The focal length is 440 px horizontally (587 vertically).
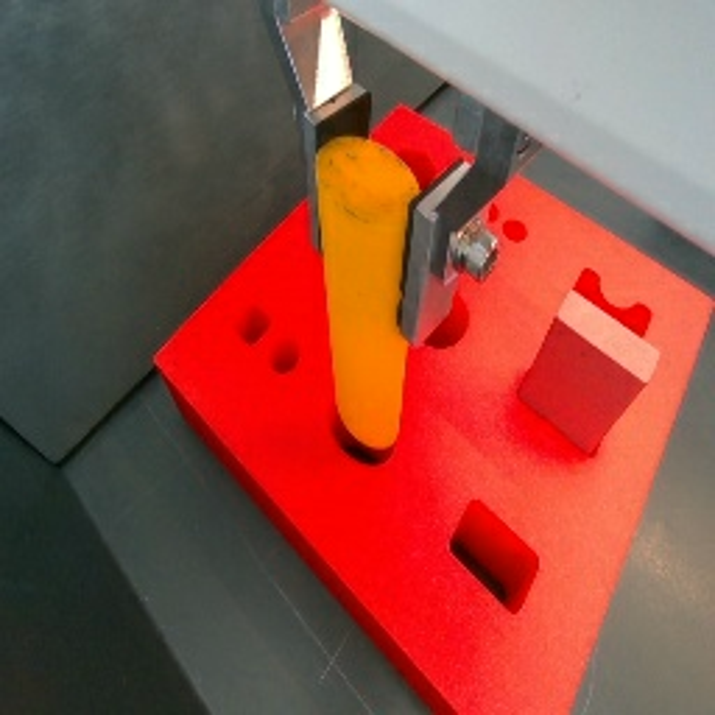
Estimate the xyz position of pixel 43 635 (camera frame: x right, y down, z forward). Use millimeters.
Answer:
(-118, 80, 167)

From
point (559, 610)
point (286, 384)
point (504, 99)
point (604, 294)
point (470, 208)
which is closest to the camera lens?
point (504, 99)

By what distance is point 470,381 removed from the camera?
0.759 feet

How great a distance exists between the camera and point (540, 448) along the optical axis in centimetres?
21.5

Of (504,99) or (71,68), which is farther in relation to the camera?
(71,68)

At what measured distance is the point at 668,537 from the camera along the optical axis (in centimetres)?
24.5

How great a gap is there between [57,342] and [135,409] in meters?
0.053

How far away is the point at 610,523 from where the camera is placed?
0.652 ft

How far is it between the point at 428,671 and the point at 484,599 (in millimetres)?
33

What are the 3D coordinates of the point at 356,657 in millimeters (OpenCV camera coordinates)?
(4, 113, 221)

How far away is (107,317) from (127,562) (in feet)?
0.373

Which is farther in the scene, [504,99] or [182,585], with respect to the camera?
[182,585]

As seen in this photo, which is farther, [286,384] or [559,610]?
[286,384]

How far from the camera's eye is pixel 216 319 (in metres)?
0.250

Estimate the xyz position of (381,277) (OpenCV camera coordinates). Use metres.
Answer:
(0.009, -0.018, 0.129)

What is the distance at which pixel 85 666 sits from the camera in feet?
0.567

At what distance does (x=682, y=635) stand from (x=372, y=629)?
0.537 feet

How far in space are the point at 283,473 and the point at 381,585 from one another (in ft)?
0.196

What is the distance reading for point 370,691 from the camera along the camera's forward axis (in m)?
0.214

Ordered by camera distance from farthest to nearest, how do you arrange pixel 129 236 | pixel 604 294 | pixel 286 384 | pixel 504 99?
pixel 129 236 → pixel 604 294 → pixel 286 384 → pixel 504 99

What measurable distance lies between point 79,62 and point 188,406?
0.553 feet

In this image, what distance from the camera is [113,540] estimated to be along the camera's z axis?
24.7cm

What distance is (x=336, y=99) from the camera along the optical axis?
133 millimetres
